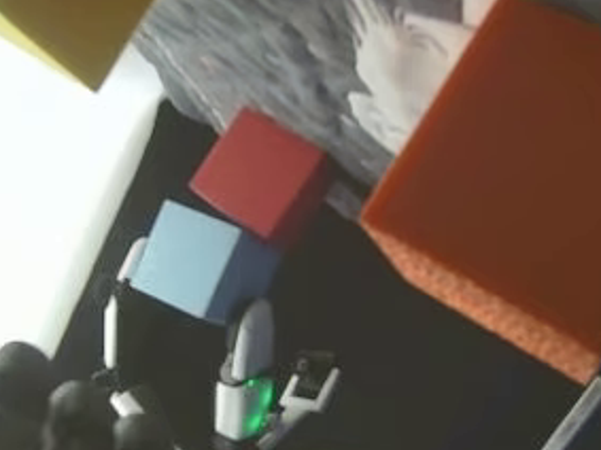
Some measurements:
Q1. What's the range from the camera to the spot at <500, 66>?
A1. 13.7 cm.

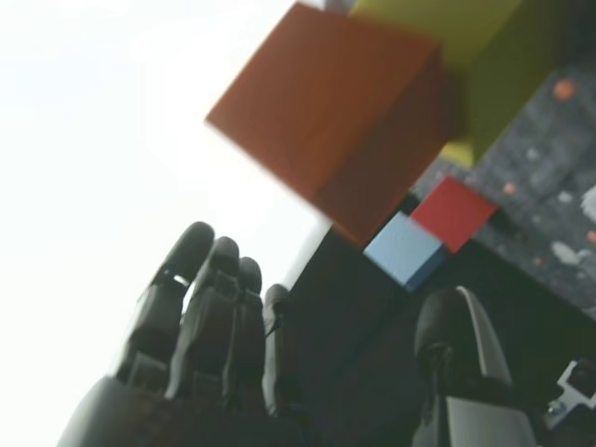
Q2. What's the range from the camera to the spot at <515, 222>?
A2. 23.2 cm.

